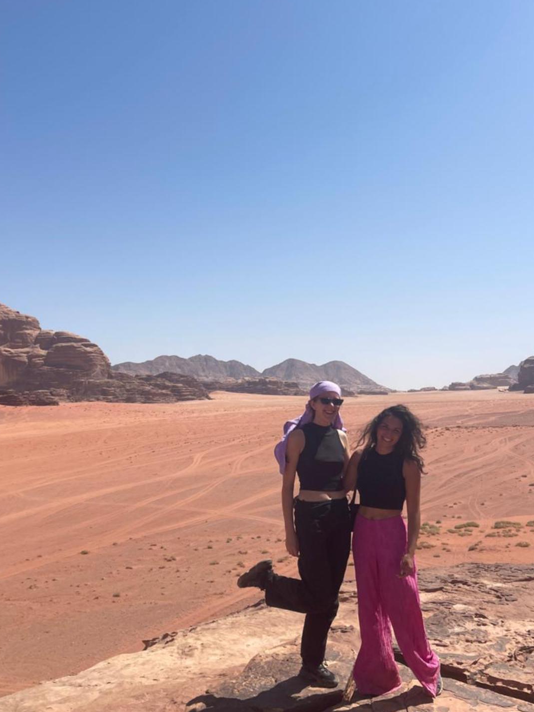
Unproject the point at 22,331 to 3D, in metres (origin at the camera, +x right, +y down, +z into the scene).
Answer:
(-31.51, -3.09, 72.53)

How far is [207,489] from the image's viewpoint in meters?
17.1

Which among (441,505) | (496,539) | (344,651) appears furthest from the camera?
(441,505)

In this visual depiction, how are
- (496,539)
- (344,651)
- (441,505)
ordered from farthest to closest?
(441,505) → (496,539) → (344,651)

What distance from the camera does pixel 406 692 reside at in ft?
12.2

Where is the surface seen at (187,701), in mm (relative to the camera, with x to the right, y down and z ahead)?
(-591, 2547, 4215)

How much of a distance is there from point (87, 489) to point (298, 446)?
586 inches

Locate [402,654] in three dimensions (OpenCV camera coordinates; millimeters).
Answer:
(881, 1957, 3842)

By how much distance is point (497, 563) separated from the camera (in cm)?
874

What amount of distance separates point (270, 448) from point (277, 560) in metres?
15.7

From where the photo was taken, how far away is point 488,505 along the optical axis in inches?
582

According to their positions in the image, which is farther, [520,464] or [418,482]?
[520,464]

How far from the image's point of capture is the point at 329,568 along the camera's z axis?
12.1ft

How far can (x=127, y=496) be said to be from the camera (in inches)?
637

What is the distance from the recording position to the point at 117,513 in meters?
14.2

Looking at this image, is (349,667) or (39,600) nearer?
(349,667)

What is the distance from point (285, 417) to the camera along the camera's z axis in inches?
1851

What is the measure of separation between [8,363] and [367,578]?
230 ft

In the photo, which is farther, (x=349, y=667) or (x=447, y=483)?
(x=447, y=483)

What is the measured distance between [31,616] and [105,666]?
3.40 meters

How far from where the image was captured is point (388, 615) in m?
3.82

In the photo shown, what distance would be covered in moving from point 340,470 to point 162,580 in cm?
669

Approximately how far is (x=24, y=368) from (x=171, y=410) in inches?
917
